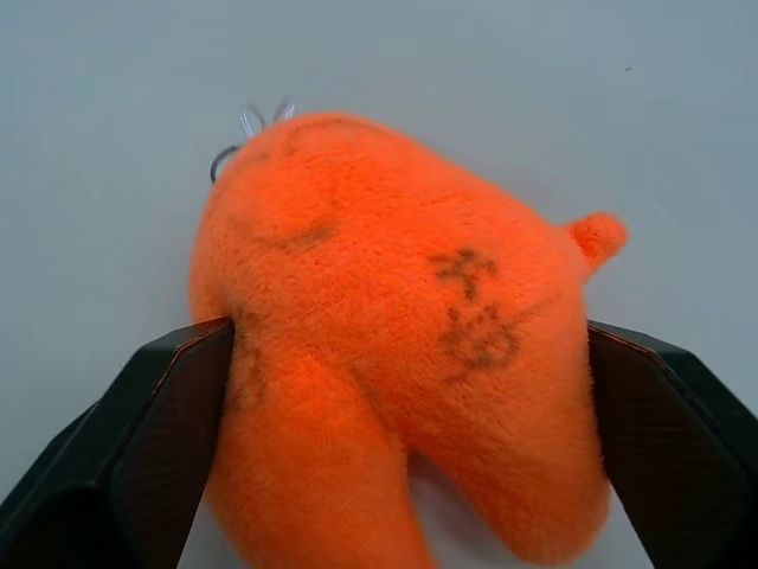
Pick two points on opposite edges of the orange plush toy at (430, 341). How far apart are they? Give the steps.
Real size: about 6.4 cm
Opposite edges: (233, 341), (586, 341)
Apparent size = 586 - 233 = 353 px
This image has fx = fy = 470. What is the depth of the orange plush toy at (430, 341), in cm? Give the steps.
Distance = focal length * real size / apparent size = 470 * 6.4 / 353 = 8.5 cm
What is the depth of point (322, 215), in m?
0.087
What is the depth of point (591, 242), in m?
0.109
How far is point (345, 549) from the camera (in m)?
0.079
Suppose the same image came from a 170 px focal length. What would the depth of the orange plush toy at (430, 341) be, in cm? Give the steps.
Distance = focal length * real size / apparent size = 170 * 6.4 / 353 = 3.1 cm
